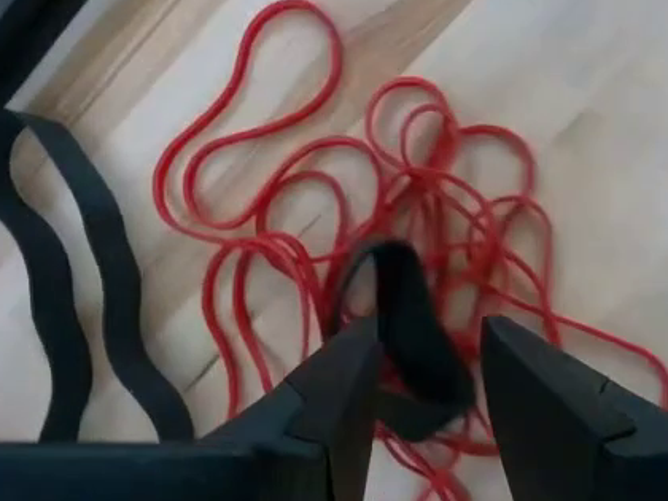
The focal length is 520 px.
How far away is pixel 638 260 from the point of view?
0.13m

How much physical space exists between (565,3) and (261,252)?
0.11m

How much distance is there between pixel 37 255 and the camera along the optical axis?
18.0 centimetres

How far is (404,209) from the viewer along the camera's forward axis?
0.15 metres

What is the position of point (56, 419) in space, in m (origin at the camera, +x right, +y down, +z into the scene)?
(-0.091, 0.056, 0.180)

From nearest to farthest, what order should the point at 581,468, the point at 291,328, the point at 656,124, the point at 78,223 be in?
the point at 581,468 < the point at 656,124 < the point at 291,328 < the point at 78,223

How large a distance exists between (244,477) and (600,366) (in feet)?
0.42

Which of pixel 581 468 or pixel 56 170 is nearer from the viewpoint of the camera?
pixel 581 468

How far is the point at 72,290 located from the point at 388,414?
4.60 inches

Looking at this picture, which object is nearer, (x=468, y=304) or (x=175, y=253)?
(x=468, y=304)

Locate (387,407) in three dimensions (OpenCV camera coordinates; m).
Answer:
(0.015, 0.043, 0.141)

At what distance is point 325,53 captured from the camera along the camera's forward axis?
15.6cm

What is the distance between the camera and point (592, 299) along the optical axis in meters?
0.14

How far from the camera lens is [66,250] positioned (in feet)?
0.61

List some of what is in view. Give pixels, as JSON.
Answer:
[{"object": "short black band", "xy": [414, 342]}, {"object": "long black band", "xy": [66, 279]}]

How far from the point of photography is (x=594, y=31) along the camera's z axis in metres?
0.13

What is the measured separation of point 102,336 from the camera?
0.575 ft

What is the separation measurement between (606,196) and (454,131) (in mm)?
46
